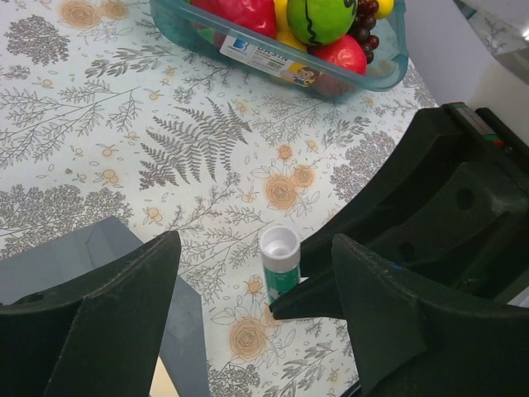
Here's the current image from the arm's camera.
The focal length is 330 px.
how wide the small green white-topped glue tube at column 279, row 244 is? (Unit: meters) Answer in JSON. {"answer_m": 0.017}
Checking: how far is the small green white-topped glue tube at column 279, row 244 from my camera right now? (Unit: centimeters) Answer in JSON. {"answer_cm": 15.4}
